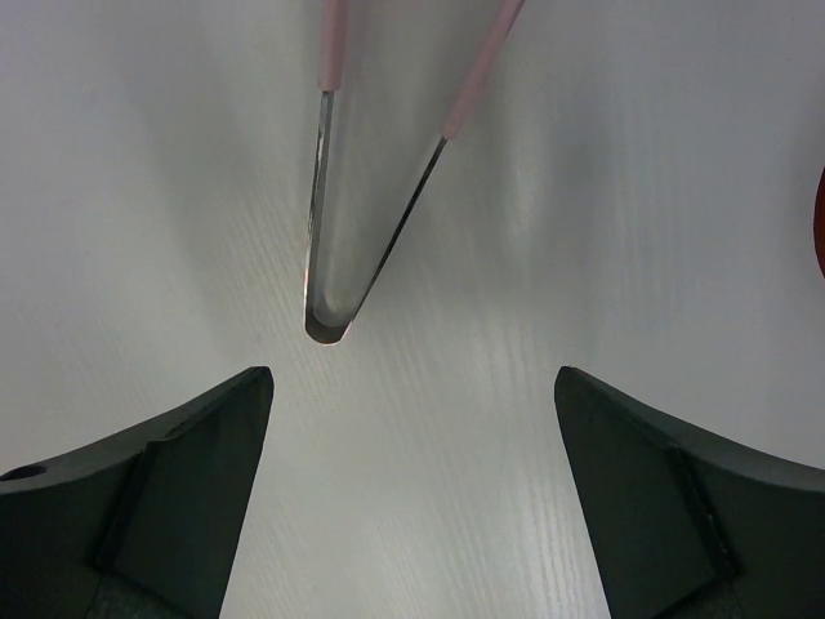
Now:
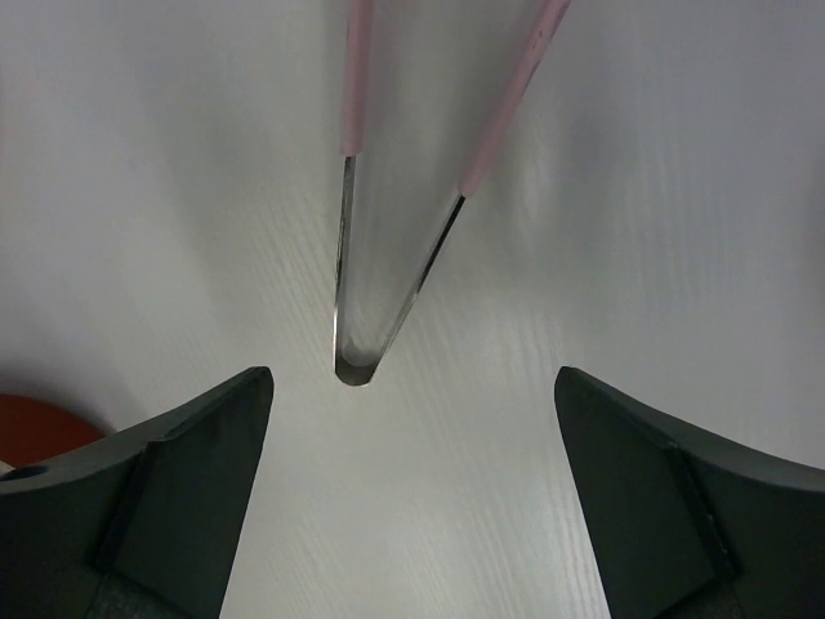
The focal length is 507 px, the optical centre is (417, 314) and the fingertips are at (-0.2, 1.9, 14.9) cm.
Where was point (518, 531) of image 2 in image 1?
[497, 526]
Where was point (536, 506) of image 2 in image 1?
[516, 502]
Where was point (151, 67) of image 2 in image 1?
out of view
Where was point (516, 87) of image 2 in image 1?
[502, 25]
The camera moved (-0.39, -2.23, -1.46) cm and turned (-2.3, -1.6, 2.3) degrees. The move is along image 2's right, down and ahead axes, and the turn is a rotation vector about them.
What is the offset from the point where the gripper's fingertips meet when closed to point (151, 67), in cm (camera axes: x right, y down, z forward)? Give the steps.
Match in image 1: out of view, so can't triangulate
Depth: about 16.3 cm
Right of the camera: about -8.7 cm
Down from the camera: about -8.1 cm
Offset = (right, down, depth) - fingertips = (-8.7, -8.1, 16.3) - (-0.2, 1.9, 14.9) = (-8.5, -10.0, 1.4) cm
If I closed now, would that point be between the fingertips? no
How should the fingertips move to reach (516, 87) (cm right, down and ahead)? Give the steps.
Match in image 1: (502, 25)
Lens distortion: small
Corrected for the turn = (502, 25) rotated by (2.3, 1.6, -2.3) degrees = (506, -8)
Shift in y = -8 - 87 = -95 px
Pixels from centre = -8 - 314 = -322 px
Depth = (focal length * move down - pixels from centre * move ahead) / shift = (507 * (-2.23) - (-322) * (-1.46)) / (-95) = (-1130.61 - 470.12) / (-95) = -1600.73 / (-95) = 16.8 cm
Right of the camera = (x - centre x) * depth / focal length = (516 - 417) * 16.8 / 507 = 3.3 cm
Down from the camera = (y - centre y) * depth / focal length = (87 - 314) * 16.8 / 507 = -7.5 cm
Offset = (right, down, depth) - fingertips = (3.3, -7.5, 16.8) - (-0.2, 1.9, 14.9) = (3.5, -9.4, 1.9) cm
If I closed now, would that point be between the fingertips? no
